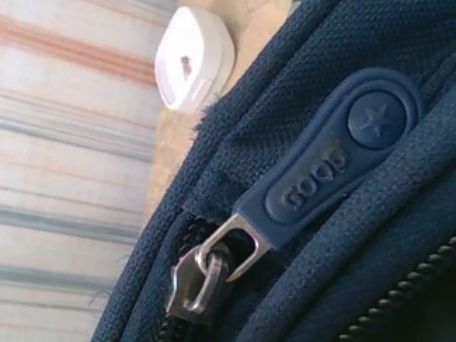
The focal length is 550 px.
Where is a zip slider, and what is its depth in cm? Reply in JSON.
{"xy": [376, 107], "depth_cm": 7.7}
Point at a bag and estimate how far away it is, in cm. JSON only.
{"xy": [435, 160], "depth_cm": 6.6}
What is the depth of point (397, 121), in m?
0.077
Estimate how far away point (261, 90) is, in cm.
8.4
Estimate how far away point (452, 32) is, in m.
0.083
